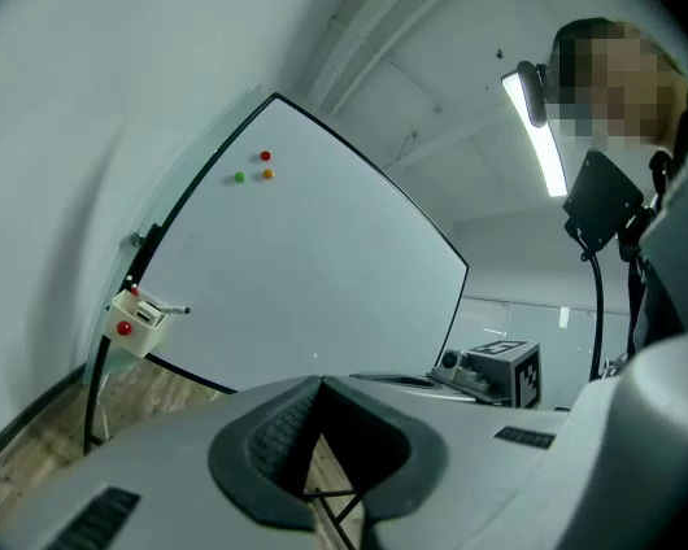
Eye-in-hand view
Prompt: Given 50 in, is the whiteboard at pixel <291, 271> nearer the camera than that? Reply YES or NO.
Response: YES

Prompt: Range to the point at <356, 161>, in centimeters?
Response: 64.1 cm

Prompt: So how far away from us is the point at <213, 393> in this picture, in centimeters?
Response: 146.2 cm

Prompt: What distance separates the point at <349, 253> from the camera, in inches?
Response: 24.6 in

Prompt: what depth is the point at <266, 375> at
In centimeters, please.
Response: 49.4 cm

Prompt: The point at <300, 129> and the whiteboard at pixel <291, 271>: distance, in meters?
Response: 0.467 m

